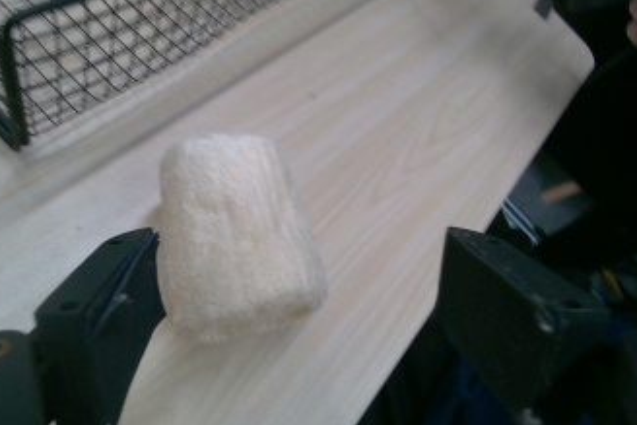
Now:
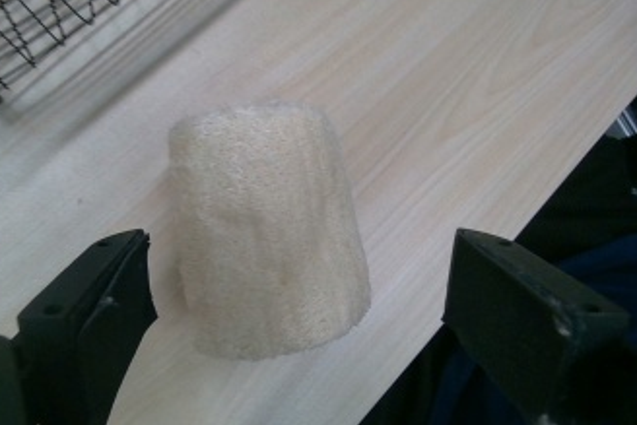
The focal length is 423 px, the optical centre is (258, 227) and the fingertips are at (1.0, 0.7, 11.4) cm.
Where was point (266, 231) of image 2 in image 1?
[237, 212]
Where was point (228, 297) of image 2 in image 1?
[208, 266]
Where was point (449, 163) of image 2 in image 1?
[383, 220]
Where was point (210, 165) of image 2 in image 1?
[194, 170]
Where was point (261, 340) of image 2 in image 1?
[236, 293]
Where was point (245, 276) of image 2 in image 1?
[222, 247]
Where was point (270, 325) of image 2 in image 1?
[244, 279]
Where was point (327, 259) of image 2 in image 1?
[287, 235]
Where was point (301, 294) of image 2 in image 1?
[268, 255]
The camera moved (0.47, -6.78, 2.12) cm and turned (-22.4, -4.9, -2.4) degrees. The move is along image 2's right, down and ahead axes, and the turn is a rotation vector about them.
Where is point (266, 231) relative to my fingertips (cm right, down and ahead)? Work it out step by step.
Same point in image 1: (237, 212)
Lens distortion: small
Without the rotation = (237, 212) rotated by (22.4, 4.9, 2.4) degrees = (278, 35)
Parallax in y = 35 − 231 = -196 px
Pixels from centre = 35 − 227 = -192 px
Depth = (focal length × move down − pixels from centre × move ahead) / parallax = (423 × (-6.78) − (-192) × 2.12) / (-196) = (-2867.94 − (-407.04)) / (-196) = -2460.9 / (-196) = 12.6 cm
Right of the camera = (x − centre x) × depth / focal length = (266 − 258) × 12.6 / 423 = 0.2 cm
Down from the camera = (y − centre y) × depth / focal length = (231 − 227) × 12.6 / 423 = 0.1 cm
Offset = (right, down, depth) − fingertips = (0.2, 0.1, 12.6) − (1.0, 0.7, 11.4) = (-0.8, -0.6, 1.2) cm
Between the fingers? maybe
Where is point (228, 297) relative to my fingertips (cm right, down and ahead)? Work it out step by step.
Same point in image 1: (208, 266)
Lens distortion: small
Without the rotation = (208, 266) rotated by (22.4, 4.9, 2.4) degrees = (245, 95)
Parallax in y = 95 − 297 = -202 px
Pixels from centre = 95 − 227 = -132 px
Depth = (focal length × move down − pixels from centre × move ahead) / parallax = (423 × (-6.78) − (-132) × 2.12) / (-202) = (-2867.94 − (-279.84)) / (-202) = -2588.1 / (-202) = 12.8 cm
Right of the camera = (x − centre x) × depth / focal length = (228 − 258) × 12.8 / 423 = -0.9 cm
Down from the camera = (y − centre y) × depth / focal length = (297 − 227) × 12.8 / 423 = 2.1 cm
Offset = (right, down, depth) − fingertips = (-0.9, 2.1, 12.8) − (1.0, 0.7, 11.4) = (-1.9, 1.4, 1.4) cm
Between the fingers? maybe
